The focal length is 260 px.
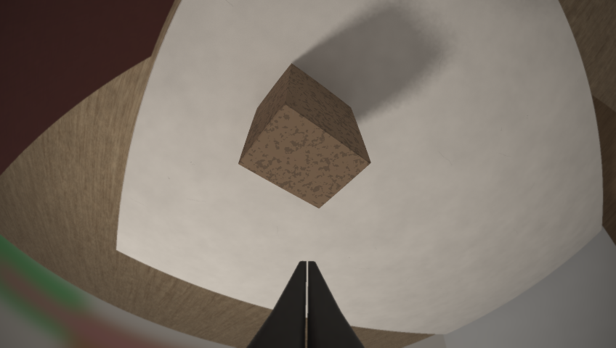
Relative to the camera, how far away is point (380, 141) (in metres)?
0.278

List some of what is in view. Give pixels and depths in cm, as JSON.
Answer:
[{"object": "box", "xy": [304, 139], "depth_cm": 16.7}]

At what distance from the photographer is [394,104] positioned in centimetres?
25.0

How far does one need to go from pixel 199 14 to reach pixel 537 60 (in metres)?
0.364

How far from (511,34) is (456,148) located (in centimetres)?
15.2

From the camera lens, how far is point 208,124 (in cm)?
26.1

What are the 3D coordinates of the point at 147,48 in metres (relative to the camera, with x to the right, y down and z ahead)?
(-0.661, -0.518, 0.860)

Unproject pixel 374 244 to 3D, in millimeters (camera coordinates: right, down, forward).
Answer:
(105, 112, 397)

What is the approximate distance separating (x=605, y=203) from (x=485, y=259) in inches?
33.15

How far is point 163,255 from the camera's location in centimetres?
42.1

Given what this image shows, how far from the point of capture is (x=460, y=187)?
0.325m

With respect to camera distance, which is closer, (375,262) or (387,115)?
(387,115)

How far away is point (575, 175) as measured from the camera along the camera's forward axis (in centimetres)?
31.9

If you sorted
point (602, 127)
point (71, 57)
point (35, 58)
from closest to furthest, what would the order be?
point (35, 58)
point (71, 57)
point (602, 127)

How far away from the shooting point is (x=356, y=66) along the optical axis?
227 mm

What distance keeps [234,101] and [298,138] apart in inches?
4.52

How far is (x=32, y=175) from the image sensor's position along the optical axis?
135.2 centimetres

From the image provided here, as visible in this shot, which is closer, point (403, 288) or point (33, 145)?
point (403, 288)
